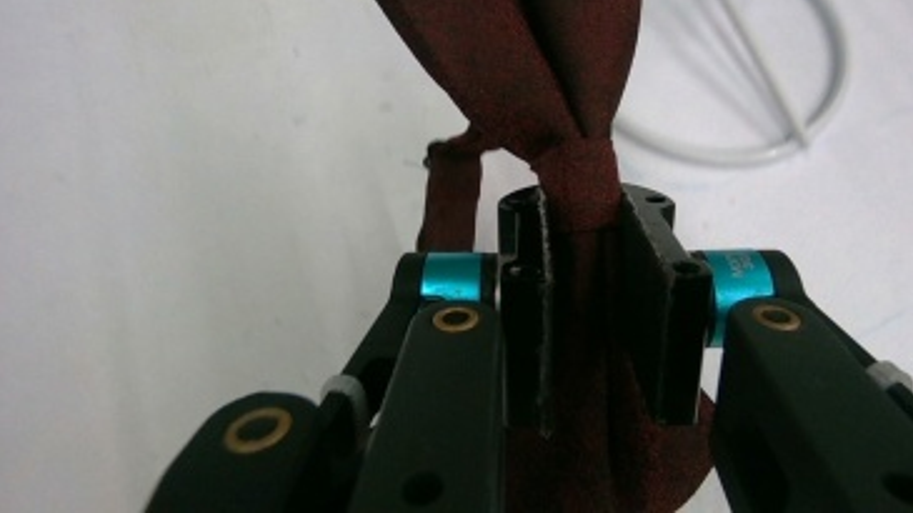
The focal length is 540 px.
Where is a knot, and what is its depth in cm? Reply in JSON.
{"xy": [574, 168], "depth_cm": 9.8}
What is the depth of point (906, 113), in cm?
23.9
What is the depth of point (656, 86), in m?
0.230
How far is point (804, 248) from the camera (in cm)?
20.7
